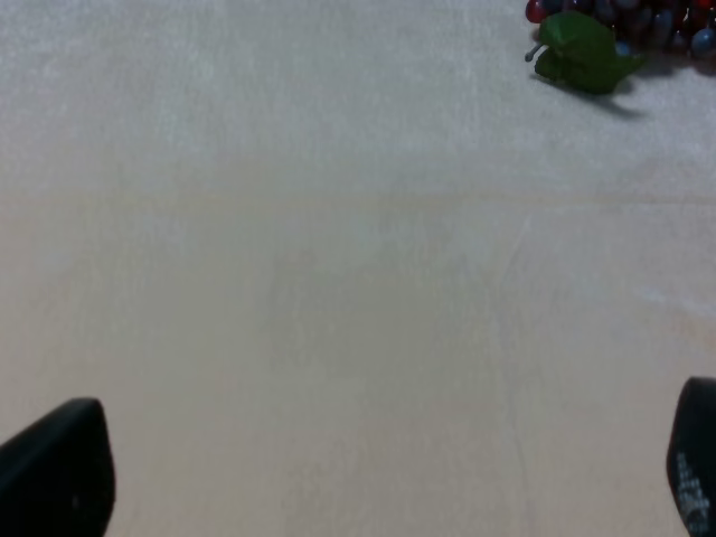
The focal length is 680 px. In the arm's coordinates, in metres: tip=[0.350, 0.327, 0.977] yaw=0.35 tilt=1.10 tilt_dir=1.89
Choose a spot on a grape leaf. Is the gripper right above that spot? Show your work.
Grape leaf: pixel (584, 54)
Going straight down, the gripper lands: below the picture
Offset right in the picture: about 0.147 m
Offset up in the picture: about 0.329 m
Picture right, in the arm's axes = (cos(yaw), sin(yaw)) = (cos(0.35), sin(0.35)) = (0.939, 0.343)
Picture up, in the arm's axes = (-sin(yaw), cos(yaw)) = (-0.343, 0.939)
Move = offset right * picture right + offset up * picture up = 0.147 * (0.939, 0.343) + 0.329 * (-0.343, 0.939) = (0.025, 0.359) m
New position = tip + move = (0.350, 0.327) + (0.025, 0.359) = (0.375, 0.686) m
Length of the move = sqrt(0.025^2 + 0.359^2) = 0.360 m
Lined up (within 0.02 m)? 0.360 >= 0.02, so no
